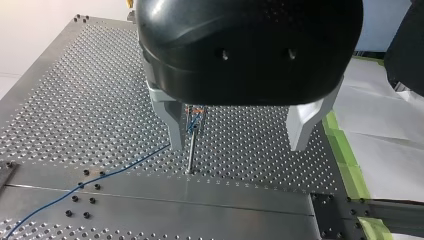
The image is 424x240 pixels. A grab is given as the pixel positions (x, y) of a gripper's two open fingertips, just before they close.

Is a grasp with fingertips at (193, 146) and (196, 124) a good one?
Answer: Yes

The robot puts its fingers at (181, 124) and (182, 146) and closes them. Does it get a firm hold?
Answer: No

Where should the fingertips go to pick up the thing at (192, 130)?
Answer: [[179, 133], [212, 135]]

